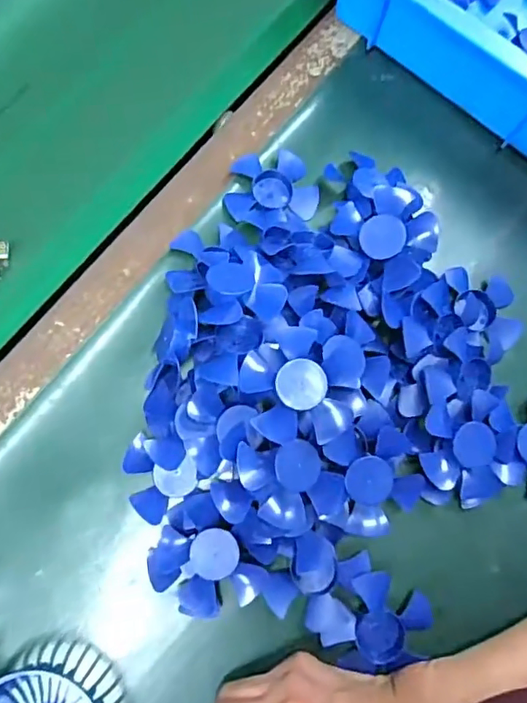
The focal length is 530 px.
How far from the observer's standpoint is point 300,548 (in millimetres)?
353

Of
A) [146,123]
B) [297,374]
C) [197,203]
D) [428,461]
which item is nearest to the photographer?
[297,374]

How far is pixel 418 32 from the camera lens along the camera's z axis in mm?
411

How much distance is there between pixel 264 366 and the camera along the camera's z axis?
0.345 meters

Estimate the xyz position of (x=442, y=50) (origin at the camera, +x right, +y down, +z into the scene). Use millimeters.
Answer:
(137, -232, 412)

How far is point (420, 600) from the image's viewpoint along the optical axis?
349mm

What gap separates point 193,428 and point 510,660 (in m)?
0.235

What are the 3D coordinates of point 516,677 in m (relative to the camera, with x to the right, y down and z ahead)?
(0.146, 0.188, 0.315)

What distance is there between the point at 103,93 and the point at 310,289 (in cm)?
28.5

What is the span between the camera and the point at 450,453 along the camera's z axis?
1.182ft

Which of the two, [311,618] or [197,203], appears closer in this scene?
[311,618]

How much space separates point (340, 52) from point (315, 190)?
13.7cm

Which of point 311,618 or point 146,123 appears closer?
point 311,618

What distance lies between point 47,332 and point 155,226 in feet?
0.378

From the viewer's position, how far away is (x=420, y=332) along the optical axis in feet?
1.225

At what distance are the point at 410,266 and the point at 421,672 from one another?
0.261m

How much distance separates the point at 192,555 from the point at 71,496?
99mm

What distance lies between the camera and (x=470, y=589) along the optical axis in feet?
1.243

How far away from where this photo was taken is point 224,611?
346 millimetres

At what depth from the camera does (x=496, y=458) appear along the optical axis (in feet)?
1.222

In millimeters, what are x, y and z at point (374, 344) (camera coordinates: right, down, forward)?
(78, -5, 377)

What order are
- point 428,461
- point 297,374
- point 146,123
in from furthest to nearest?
1. point 146,123
2. point 428,461
3. point 297,374
